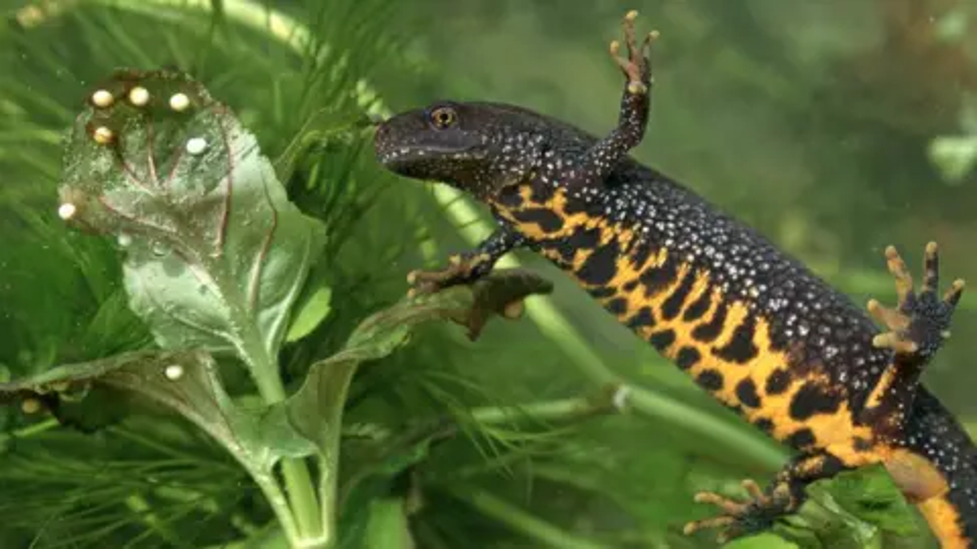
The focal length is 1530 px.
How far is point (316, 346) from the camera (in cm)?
23.0
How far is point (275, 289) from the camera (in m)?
0.191
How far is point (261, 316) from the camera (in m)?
0.192
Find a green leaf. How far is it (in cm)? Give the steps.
Pixel: (190, 214)
Opposite edges: (102, 84), (277, 348)
Size in the image = sqrt((277 - 102)^2 + (348 - 84)^2) = 317 px
True size: about 3.8 cm
Depth = focal length * true size / size in the image = 1530 * 3.8 / 317 = 18.3 cm
